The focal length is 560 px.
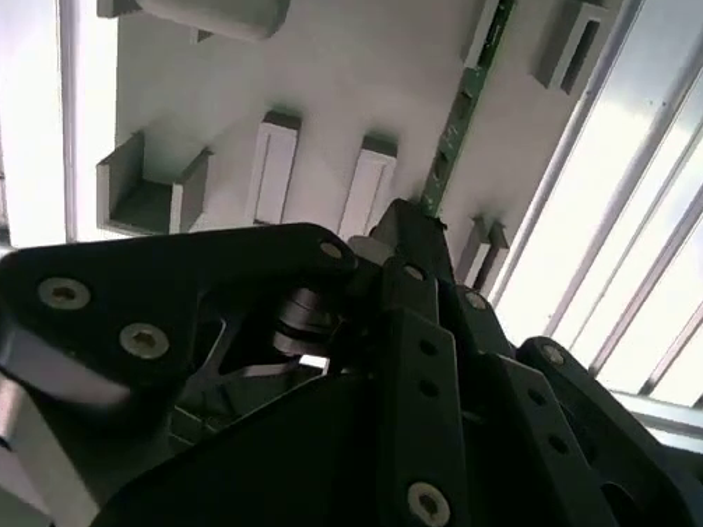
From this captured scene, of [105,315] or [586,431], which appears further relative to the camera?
[586,431]

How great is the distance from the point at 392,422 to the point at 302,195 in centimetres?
21.7

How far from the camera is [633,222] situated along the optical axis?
0.938ft

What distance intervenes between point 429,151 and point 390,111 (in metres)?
0.03

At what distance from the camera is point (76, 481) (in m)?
0.07

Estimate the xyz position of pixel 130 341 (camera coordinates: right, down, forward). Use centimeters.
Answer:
(-2.9, 1.0, 7.3)

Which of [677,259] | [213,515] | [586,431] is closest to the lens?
[213,515]

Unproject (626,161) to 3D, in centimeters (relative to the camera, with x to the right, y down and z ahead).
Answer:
(13.7, -5.1, 26.9)

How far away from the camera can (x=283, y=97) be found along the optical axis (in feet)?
0.84

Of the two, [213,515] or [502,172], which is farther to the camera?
[502,172]

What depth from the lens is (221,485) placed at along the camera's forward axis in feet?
0.21

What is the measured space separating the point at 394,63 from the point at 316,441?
0.21 m

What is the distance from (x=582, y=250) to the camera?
0.30m

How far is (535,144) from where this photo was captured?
26.1cm

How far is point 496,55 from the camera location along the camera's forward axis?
0.788ft

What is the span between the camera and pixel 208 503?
0.203 ft

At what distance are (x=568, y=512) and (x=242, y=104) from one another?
23.2 centimetres

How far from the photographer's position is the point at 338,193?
0.28 meters

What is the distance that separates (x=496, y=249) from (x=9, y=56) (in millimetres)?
250

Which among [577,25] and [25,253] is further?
[577,25]

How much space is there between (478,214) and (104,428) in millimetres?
236

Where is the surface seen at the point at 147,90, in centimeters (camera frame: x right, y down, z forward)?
(-9.5, -8.1, 26.1)

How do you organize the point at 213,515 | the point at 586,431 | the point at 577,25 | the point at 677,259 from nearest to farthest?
the point at 213,515, the point at 586,431, the point at 577,25, the point at 677,259
